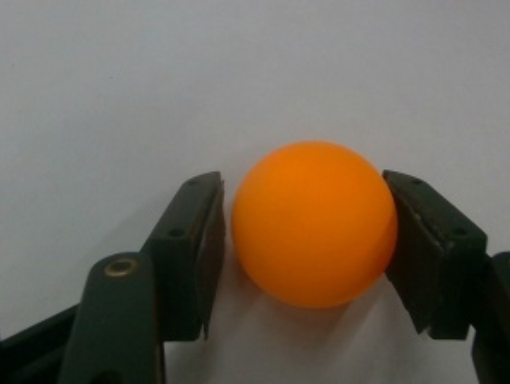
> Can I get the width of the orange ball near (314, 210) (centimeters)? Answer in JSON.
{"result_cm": 3.4}
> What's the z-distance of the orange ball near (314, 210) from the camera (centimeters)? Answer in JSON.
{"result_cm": 7.1}
